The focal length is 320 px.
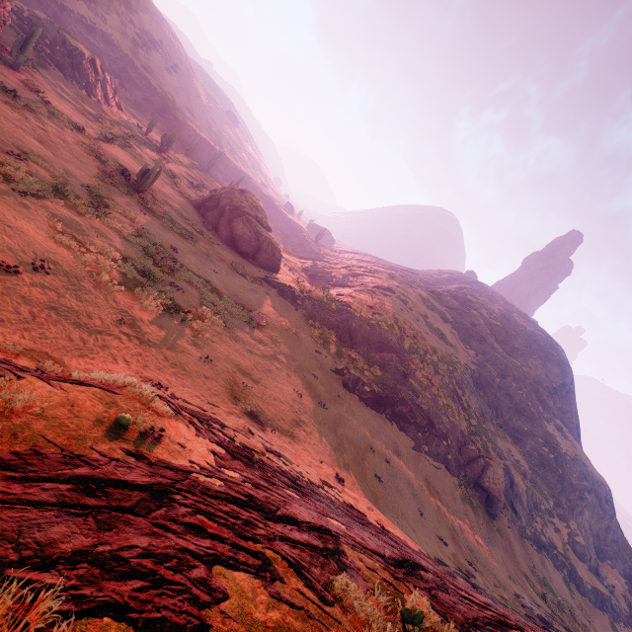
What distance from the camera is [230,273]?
25.0 m

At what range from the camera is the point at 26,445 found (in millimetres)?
4191

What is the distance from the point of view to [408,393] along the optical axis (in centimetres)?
2784

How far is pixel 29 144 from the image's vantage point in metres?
16.2

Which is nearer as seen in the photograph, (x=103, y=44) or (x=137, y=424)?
(x=137, y=424)

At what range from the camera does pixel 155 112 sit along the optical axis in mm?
57000

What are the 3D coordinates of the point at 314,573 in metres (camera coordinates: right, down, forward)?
(-0.02, 3.05, 3.75)

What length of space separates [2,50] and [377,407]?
3981cm

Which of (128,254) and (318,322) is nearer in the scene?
(128,254)

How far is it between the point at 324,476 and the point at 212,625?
11920 millimetres

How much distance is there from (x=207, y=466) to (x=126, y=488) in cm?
224

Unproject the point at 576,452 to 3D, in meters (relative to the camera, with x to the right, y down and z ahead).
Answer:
(37.47, 19.69, 45.50)

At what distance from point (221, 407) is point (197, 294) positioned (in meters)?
8.29

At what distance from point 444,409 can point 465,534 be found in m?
10.8

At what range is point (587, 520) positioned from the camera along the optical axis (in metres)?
38.6

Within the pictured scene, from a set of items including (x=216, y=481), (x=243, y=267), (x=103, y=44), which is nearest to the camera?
(x=216, y=481)

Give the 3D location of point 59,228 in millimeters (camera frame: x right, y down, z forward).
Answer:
(-10434, -3559, 12867)

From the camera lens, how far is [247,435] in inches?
420

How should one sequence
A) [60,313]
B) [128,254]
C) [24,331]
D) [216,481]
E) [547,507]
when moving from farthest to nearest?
[547,507] > [128,254] > [60,313] > [24,331] > [216,481]

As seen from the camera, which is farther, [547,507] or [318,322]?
[547,507]

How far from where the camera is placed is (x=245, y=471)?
676 centimetres

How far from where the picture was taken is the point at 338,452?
16.3m

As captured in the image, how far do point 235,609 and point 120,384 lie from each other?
5.05 metres
